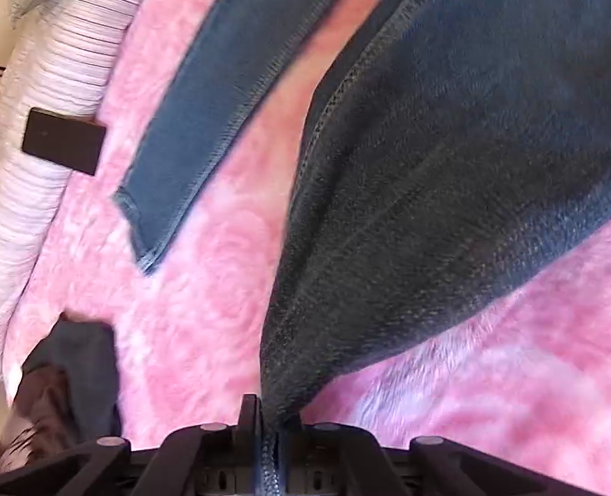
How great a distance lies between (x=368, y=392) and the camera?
0.791ft

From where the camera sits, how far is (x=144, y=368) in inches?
17.30

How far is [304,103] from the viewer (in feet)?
1.115

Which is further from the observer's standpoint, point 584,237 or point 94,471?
point 584,237

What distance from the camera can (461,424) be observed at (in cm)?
20.5

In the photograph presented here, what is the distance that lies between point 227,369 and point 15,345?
691 millimetres

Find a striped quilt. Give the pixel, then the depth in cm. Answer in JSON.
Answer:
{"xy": [37, 97], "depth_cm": 63.6}

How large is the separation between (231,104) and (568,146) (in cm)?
29.7

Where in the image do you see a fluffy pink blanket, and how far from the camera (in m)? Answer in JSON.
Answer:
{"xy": [597, 332], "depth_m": 0.170}

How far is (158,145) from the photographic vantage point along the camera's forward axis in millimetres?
485

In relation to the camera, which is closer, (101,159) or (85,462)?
(85,462)

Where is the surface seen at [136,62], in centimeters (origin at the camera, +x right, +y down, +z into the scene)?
(-22.6, -26.2, 59.2)

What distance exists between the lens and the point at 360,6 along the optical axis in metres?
0.317

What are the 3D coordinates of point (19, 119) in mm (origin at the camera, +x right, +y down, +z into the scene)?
(-461, -226, 660)

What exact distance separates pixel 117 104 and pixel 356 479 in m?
0.646

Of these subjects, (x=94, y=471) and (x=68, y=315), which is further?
(x=68, y=315)

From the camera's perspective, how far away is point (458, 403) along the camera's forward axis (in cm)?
20.9

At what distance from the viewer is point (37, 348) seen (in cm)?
66.7

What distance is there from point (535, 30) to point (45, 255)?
2.655 ft
